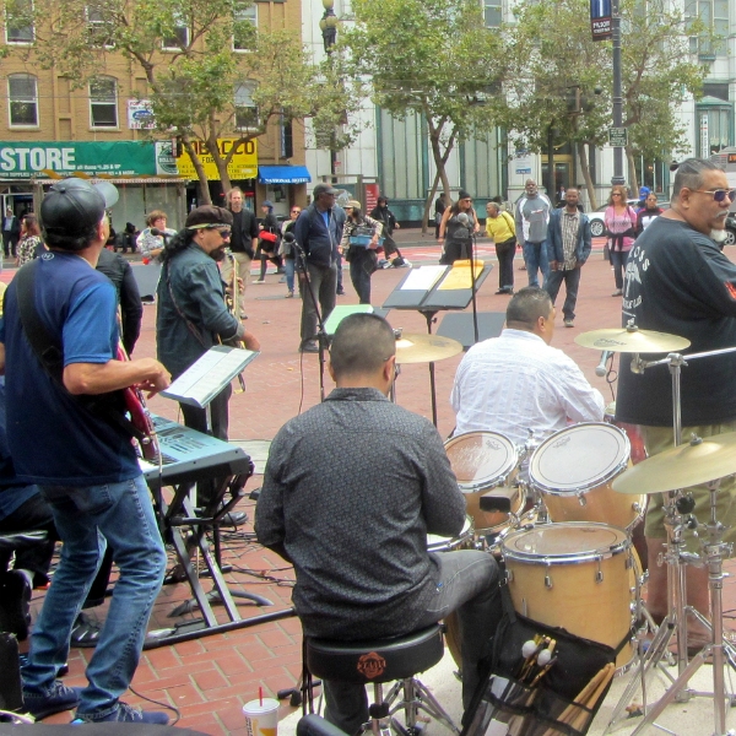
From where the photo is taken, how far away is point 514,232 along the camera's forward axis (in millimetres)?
16875

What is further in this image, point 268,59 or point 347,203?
point 268,59

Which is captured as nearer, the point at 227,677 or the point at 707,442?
the point at 707,442

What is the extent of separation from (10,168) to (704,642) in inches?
1355

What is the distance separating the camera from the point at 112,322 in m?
3.52

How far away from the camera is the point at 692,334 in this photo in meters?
4.07

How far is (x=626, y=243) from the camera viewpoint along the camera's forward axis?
15664 millimetres

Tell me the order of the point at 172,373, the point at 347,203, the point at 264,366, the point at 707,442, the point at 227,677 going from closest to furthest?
the point at 707,442 → the point at 227,677 → the point at 172,373 → the point at 264,366 → the point at 347,203

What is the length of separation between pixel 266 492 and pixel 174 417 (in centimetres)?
607

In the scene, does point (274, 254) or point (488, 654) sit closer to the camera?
point (488, 654)

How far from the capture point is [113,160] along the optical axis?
120 ft

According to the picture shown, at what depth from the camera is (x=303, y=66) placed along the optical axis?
112ft

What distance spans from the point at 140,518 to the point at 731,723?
214cm

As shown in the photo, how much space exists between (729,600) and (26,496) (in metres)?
3.12

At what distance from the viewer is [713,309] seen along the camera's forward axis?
4012 mm

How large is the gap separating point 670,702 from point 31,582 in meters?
2.49

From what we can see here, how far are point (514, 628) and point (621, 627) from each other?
0.41m

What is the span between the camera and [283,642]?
462 centimetres

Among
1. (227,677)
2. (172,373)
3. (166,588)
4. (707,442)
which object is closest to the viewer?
(707,442)

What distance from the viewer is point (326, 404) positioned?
3.13 metres

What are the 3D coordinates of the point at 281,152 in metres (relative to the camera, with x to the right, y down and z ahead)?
(-3.21, -8.00, 40.12)

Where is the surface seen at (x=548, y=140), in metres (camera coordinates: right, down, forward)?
(6.62, -8.33, 39.50)

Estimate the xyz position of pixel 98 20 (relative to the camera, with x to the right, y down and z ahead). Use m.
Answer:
(-8.23, -10.63, 33.00)
